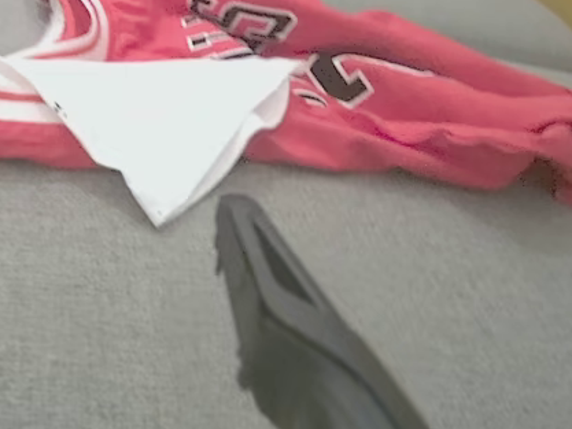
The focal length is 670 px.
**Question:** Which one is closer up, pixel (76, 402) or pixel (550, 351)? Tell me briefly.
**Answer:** Pixel (76, 402), it seems.

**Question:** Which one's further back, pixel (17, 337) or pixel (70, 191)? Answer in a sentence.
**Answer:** The farther one is pixel (70, 191).

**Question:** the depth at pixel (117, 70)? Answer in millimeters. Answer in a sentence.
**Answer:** It's about 284 mm away.

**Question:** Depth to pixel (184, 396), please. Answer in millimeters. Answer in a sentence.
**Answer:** I'd say 210 mm.

